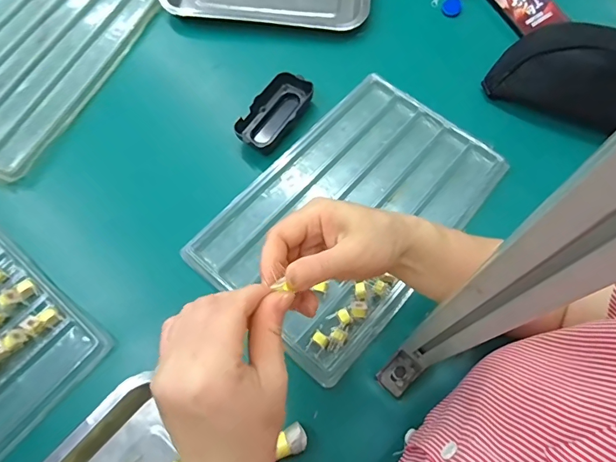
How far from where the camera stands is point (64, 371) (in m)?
0.424

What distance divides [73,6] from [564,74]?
2.087 ft

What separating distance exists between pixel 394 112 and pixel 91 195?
1.292 feet

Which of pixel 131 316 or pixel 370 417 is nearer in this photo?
pixel 370 417

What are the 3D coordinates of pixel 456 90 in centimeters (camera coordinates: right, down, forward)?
(21.1, -19.8, 57.6)

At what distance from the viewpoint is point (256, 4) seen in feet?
1.967

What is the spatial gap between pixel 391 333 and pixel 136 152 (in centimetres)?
41.5

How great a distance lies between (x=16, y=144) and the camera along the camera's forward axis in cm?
51.6

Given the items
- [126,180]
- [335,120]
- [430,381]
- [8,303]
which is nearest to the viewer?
[430,381]

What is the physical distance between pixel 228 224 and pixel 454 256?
0.251m

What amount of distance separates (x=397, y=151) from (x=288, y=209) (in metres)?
0.154

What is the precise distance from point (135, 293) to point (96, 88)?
0.872ft

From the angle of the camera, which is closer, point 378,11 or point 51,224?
point 51,224

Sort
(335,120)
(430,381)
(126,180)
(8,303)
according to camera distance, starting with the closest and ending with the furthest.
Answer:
(430,381)
(8,303)
(335,120)
(126,180)

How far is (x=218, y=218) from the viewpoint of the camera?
0.464 metres

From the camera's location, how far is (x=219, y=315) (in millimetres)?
227

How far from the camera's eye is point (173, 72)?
593 millimetres

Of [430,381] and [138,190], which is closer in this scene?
[430,381]

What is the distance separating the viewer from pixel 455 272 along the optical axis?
32.0 cm

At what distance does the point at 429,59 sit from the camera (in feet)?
1.906

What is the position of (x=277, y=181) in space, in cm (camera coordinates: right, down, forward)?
(-3.4, -5.7, 48.7)

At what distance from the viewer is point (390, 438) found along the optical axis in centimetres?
38.9

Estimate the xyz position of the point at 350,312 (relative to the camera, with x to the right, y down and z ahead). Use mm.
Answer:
(43, 79, 407)
